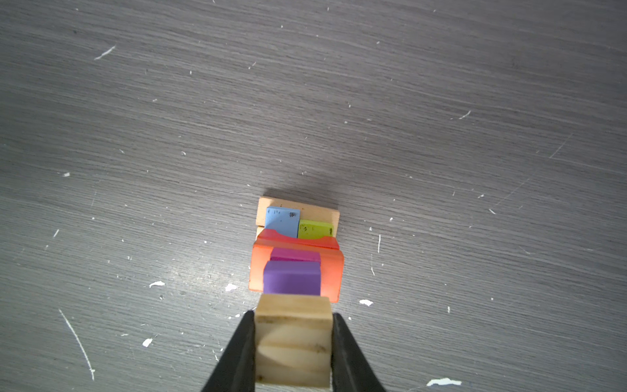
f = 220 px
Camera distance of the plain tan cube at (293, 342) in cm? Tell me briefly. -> About 8.4 centimeters.
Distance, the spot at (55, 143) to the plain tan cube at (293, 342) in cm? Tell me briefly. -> Straight line: 29.1 centimeters.
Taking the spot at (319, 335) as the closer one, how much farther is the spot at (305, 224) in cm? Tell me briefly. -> Roughly 10.2 centimeters.
